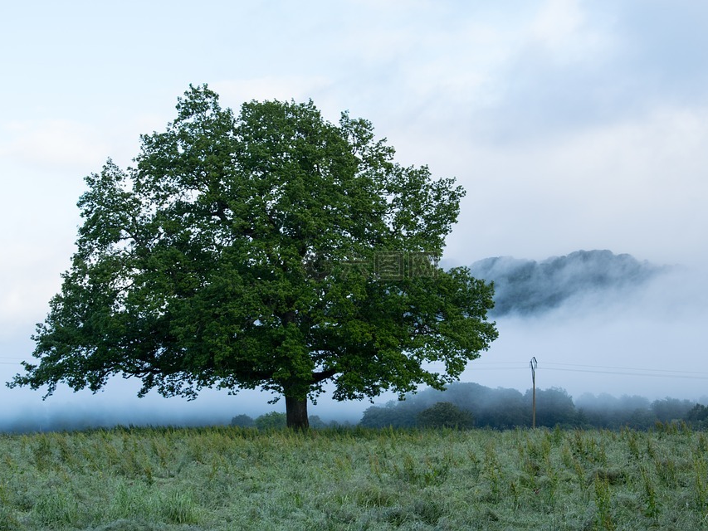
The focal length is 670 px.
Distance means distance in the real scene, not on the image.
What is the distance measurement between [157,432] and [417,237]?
1308 cm

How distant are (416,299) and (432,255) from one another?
7.94 ft

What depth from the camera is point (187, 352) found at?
27.1 meters

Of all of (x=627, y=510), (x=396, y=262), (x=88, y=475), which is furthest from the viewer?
(x=396, y=262)

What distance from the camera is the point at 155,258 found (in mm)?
26797

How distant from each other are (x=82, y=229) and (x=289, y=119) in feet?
33.2

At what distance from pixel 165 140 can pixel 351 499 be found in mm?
21456

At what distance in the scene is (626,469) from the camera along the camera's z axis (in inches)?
557

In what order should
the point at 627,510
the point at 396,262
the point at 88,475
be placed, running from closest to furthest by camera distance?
the point at 627,510 < the point at 88,475 < the point at 396,262

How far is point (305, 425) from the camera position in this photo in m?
28.1

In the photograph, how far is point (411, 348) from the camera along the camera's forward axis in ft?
86.0

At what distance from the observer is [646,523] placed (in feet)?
35.8

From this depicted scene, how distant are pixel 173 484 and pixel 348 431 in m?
11.8

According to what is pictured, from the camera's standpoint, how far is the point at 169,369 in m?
29.1

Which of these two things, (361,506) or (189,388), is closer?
(361,506)

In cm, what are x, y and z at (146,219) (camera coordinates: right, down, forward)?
(-898, -200, 2921)

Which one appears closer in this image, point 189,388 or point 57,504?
point 57,504

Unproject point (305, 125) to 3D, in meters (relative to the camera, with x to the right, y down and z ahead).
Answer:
(-2.14, -6.13, 29.40)

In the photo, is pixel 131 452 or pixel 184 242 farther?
pixel 184 242

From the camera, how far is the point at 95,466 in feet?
55.2

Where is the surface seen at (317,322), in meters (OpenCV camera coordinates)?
(-1.38, 2.15, 25.40)

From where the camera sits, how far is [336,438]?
22.7 m

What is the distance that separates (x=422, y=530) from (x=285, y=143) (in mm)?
20394
